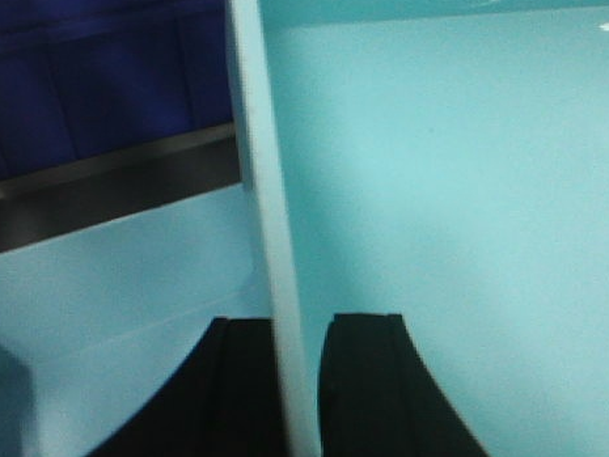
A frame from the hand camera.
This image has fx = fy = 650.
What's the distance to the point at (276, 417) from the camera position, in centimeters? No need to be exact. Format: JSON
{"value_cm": 8}

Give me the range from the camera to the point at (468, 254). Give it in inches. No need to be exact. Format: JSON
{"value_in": 8}

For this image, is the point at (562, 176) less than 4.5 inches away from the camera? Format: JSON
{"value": false}

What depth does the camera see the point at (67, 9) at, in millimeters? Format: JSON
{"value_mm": 576}

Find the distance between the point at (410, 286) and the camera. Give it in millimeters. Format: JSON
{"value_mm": 203}

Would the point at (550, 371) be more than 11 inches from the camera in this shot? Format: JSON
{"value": false}

